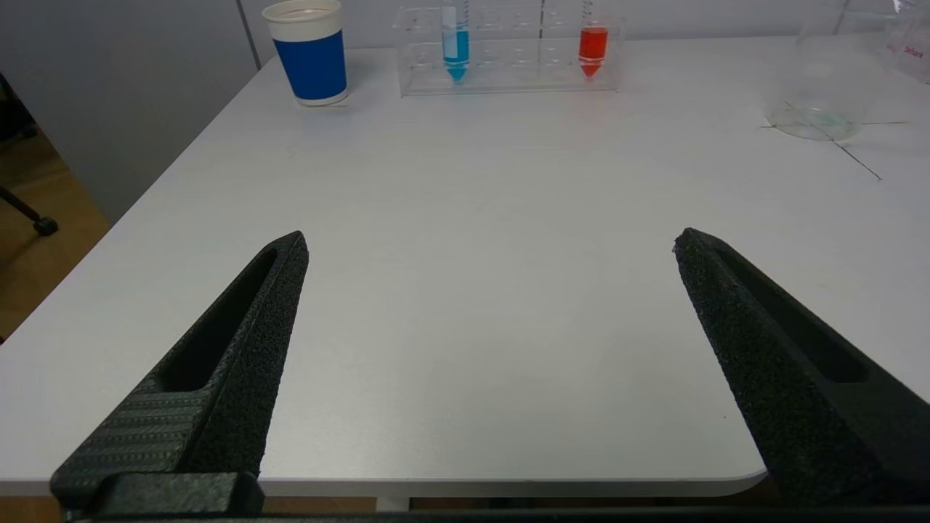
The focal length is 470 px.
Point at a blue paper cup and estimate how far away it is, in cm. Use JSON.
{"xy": [317, 70], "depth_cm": 48.7}
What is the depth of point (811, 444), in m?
0.073
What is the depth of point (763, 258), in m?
0.308
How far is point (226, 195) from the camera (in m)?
0.395
